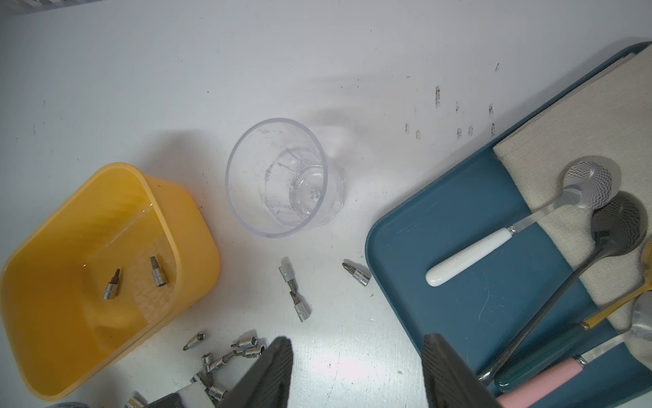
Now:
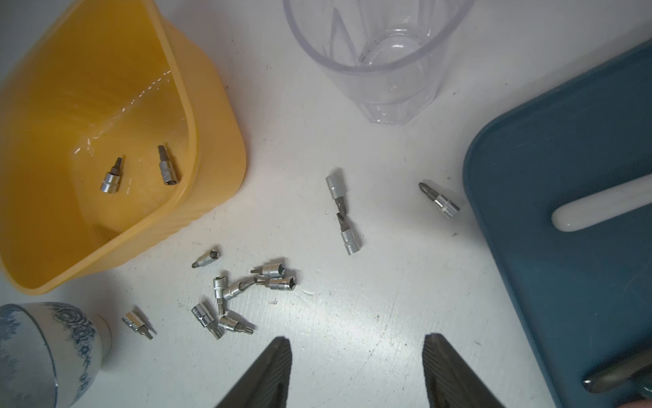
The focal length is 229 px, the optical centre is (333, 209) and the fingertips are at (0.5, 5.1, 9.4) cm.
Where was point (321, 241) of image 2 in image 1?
[281, 313]
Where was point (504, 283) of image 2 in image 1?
[405, 326]
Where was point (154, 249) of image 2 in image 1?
[150, 339]
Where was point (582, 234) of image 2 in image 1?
[446, 286]
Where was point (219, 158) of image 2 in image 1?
[198, 261]
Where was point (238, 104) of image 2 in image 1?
[210, 218]
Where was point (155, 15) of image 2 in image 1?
[143, 179]
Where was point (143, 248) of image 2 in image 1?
[141, 341]
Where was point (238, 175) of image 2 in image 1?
[215, 271]
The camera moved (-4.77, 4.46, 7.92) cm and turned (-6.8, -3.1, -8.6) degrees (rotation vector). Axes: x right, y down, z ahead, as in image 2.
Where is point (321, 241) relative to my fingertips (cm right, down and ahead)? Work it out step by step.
Match in image 1: (281, 313)
Lens distortion: small
Corrected for the turn = (281, 313) rotated by (6.8, 3.1, 8.6) degrees = (284, 273)
Parallax in x = 284 - 321 = -37 px
Pixels from centre = 284 - 333 = -49 px
Depth = (focal length · move right - pixels from centre · move ahead) / parallax = (229 · (-4.77) - (-49) · 7.92) / (-37) = (-1092.33 - (-388.08)) / (-37) = -704.25 / (-37) = 19.0 cm
Right of the camera ≈ -1.0 cm
Down from the camera ≈ 2.4 cm
Offset = (right, down, depth) - fingertips = (-1.0, 2.4, 19.0) - (0.5, 5.1, 9.4) = (-1.5, -2.7, 9.6) cm
Would the fingertips close on that exact spot? no
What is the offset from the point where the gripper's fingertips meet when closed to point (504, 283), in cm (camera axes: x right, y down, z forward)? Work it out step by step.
Match in image 1: (405, 326)
Lens distortion: small
Corrected for the turn = (405, 326) rotated by (6.8, 3.1, 8.6) degrees = (399, 305)
Parallax in x = 399 - 504 = -105 px
Pixels from centre = 399 - 333 = 66 px
Depth = (focal length · move right - pixels from centre · move ahead) / parallax = (229 · (-4.77) - 66 · 7.92) / (-105) = (-1092.33 - 522.72) / (-105) = -1615.05 / (-105) = 15.4 cm
Right of the camera ≈ 11.5 cm
Down from the camera ≈ 4.6 cm
Offset = (right, down, depth) - fingertips = (11.5, 4.6, 15.4) - (0.5, 5.1, 9.4) = (11.0, -0.5, 6.0) cm
Would the fingertips close on that exact spot? no
